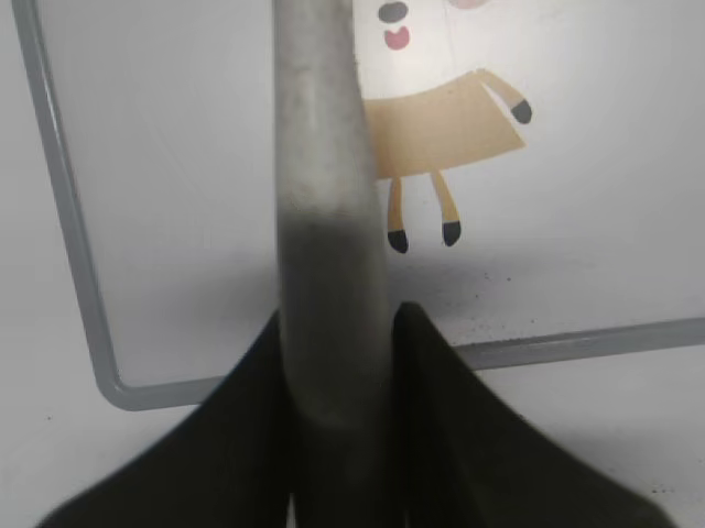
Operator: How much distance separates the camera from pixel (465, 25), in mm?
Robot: The depth at pixel (465, 25) is 138 millimetres.
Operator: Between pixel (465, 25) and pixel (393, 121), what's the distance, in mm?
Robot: The estimated distance from pixel (393, 121) to pixel (465, 25) is 29 millimetres.
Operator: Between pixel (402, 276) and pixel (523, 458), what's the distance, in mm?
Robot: The actual distance between pixel (402, 276) and pixel (523, 458) is close to 86 millimetres.
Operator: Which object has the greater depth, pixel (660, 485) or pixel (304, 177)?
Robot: Given pixel (660, 485) and pixel (304, 177), the farther one from the lens is pixel (660, 485).
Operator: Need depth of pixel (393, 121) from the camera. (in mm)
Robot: Pixel (393, 121) has a depth from the camera of 144 millimetres.
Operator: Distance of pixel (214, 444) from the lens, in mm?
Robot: From where the picture was taken, pixel (214, 444) is about 72 millimetres away.
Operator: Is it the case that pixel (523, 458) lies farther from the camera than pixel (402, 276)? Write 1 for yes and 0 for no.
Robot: 0
